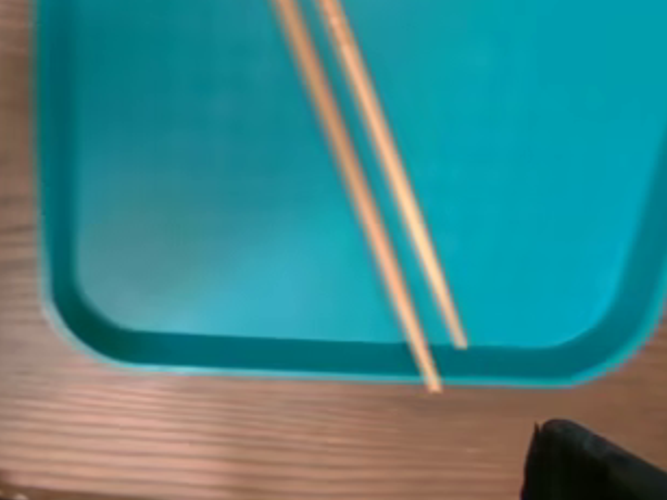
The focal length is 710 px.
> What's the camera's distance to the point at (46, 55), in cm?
about 28.0 centimetres
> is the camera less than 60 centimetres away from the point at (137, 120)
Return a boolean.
true
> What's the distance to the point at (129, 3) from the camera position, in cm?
about 28.5 centimetres
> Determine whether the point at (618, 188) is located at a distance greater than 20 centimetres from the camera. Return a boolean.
true
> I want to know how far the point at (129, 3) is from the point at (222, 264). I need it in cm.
about 13.0 centimetres
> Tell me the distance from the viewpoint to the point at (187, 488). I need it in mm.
about 397 millimetres
